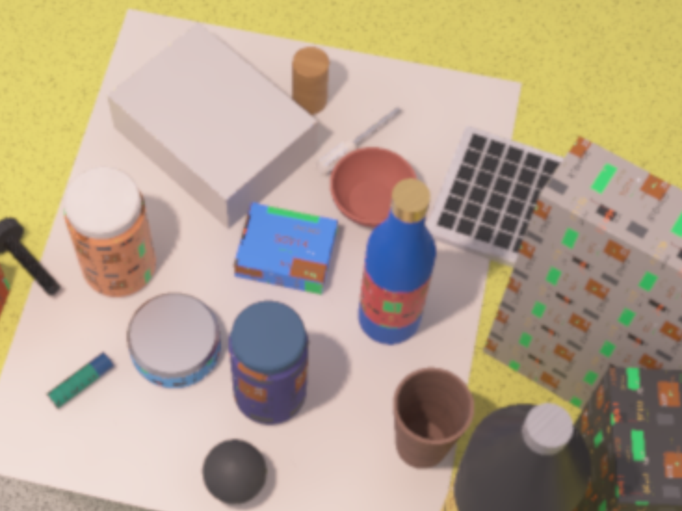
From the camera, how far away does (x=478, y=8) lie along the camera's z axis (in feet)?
4.514

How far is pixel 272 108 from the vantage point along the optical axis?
1.235m

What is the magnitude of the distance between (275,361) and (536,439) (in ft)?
0.896

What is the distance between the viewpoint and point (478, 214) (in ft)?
4.072

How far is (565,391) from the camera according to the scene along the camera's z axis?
1.161 metres

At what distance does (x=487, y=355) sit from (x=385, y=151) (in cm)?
22.3

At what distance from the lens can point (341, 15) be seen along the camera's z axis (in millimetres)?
1365

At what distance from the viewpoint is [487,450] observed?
0.885 m

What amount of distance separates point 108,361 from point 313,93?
33.6 centimetres

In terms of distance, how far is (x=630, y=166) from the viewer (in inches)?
37.16

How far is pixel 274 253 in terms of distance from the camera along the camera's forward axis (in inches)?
47.23

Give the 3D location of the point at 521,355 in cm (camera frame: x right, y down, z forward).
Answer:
(16.2, 9.0, 115.6)

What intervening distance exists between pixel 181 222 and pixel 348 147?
18.2 centimetres

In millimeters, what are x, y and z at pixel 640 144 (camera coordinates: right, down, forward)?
(302, -112, 1307)

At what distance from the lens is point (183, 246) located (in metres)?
1.232

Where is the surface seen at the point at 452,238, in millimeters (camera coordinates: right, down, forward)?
(107, -16, 1232)
